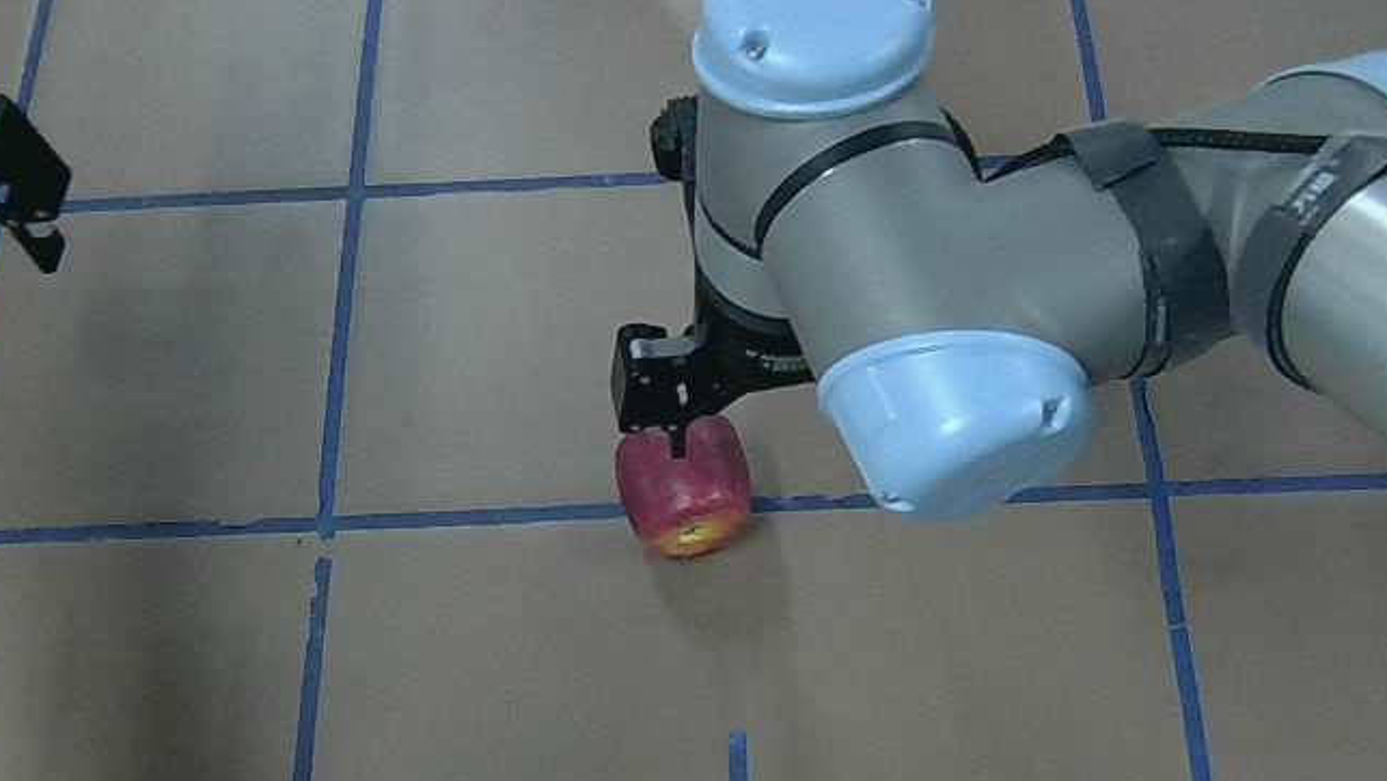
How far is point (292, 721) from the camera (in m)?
0.842
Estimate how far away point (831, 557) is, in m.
0.865
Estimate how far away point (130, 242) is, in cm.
98.7
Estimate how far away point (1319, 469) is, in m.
0.872
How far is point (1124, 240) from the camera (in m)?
0.463
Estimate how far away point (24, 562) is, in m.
0.899
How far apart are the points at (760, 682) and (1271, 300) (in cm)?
43.7
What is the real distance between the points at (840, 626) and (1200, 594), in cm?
20.4
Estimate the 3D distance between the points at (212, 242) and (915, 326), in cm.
67.2
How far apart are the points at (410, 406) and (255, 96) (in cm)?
28.1
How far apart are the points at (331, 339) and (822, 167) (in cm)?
53.9
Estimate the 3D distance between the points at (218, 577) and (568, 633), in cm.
21.3
